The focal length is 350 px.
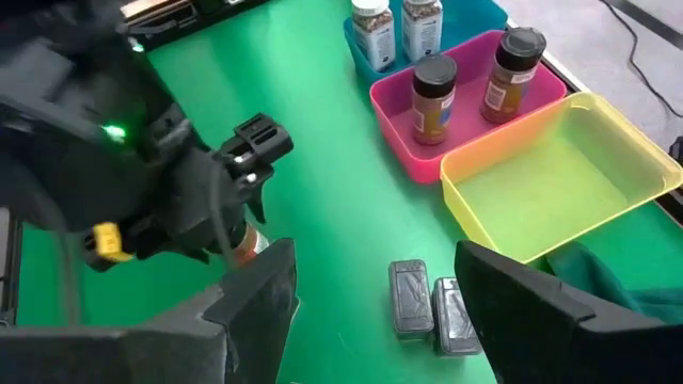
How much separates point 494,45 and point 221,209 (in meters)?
0.390

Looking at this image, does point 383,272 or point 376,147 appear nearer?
point 383,272

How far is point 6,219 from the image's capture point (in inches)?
19.45

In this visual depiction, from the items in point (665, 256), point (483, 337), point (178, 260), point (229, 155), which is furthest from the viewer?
point (178, 260)

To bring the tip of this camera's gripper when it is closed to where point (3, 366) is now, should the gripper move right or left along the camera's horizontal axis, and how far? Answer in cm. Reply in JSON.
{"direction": "left", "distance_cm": 4.6}

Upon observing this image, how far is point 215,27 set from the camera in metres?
0.626

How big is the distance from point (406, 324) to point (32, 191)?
0.244m

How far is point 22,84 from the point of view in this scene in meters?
0.140

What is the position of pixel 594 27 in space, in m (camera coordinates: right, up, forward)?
(1.189, 0.803, 1.641)

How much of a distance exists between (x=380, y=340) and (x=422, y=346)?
0.134ft

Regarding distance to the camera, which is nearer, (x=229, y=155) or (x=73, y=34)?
(x=73, y=34)

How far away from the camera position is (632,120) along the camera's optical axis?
1382mm

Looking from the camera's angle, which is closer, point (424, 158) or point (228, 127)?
point (424, 158)

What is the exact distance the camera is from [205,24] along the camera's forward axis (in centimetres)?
62.6

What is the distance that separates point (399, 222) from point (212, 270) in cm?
22.7

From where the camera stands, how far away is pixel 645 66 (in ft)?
4.900

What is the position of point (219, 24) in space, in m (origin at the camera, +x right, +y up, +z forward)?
(-0.232, 0.312, 0.627)

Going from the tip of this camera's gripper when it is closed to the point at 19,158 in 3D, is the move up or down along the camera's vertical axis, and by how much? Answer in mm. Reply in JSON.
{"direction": "up", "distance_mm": 34}

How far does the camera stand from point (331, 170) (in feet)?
1.464

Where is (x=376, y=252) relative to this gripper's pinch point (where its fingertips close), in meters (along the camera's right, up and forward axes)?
(0.023, -0.046, 0.278)

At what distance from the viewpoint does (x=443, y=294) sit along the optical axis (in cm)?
27.6

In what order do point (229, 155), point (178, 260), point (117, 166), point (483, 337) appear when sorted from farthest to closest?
1. point (178, 260)
2. point (229, 155)
3. point (117, 166)
4. point (483, 337)

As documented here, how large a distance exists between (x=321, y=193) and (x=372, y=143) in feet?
0.314

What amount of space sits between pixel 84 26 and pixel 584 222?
441mm

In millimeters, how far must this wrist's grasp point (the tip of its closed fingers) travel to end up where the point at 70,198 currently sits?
155

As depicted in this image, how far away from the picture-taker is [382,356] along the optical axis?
0.338 m

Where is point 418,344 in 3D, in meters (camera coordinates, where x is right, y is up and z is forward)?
(0.071, -0.146, 0.338)
